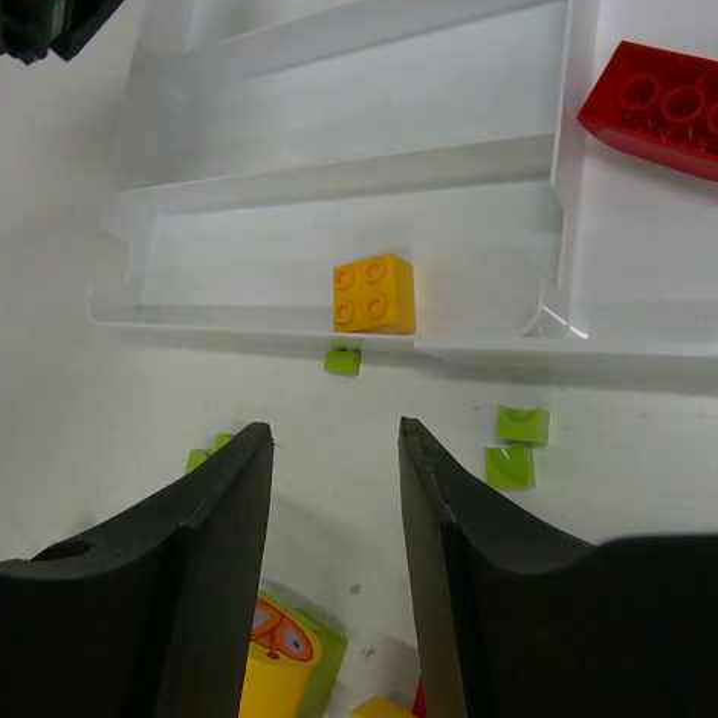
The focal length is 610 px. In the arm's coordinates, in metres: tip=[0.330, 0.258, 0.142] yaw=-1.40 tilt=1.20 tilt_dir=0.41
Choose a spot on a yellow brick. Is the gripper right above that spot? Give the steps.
Yellow brick: pixel (371, 289)
Where the gripper would land: (486, 462)
Gap right in the image ≈ -0.040 m
Gap up in the image ≈ 0.075 m
Image right, in the arm's axes = (cos(yaw), sin(yaw)) = (cos(-1.40), sin(-1.40)) = (0.170, -0.985)
Image up, in the arm's axes = (-sin(yaw), cos(yaw)) = (0.985, 0.170)
Move = gap right × image right + gap up × image up = -0.040 × (0.170, -0.985) + 0.075 × (0.985, 0.170) = (0.067, 0.052) m
New position = tip + move = (0.330, 0.258) + (0.067, 0.052) = (0.397, 0.310) m
Distance to move = √(0.067² + 0.052²) = 0.085 m
Lined up (within 0.02 m)? 0.085 ≥ 0.02, so no
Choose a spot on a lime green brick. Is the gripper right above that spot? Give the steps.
Lime green brick: pixel (511, 469)
Where the gripper would land: (486, 462)
Gap right in the image ≈ 0.010 m
Gap up in the image ≈ -0.004 m
Image right, in the arm's axes = (cos(yaw), sin(yaw)) = (cos(-1.40), sin(-1.40)) = (0.170, -0.985)
Image up, in the arm's axes = (-sin(yaw), cos(yaw)) = (0.985, 0.170)
Move = gap right × image right + gap up × image up = 0.010 × (0.170, -0.985) + (-0.004) × (0.985, 0.170) = (-0.002, -0.011) m
New position = tip + move = (0.330, 0.258) + (-0.002, -0.011) = (0.328, 0.247) m
Distance to move = √((-0.002)² + (-0.011)²) = 0.011 m
Lined up (within 0.02 m)? 0.011 < 0.02, so yes
